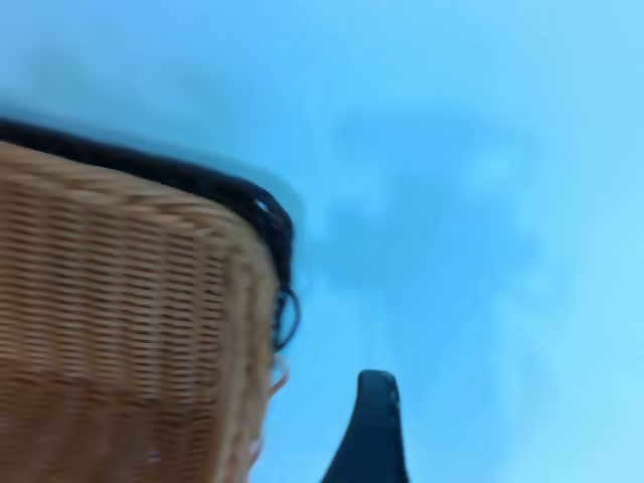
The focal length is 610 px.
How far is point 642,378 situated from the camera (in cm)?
40.4
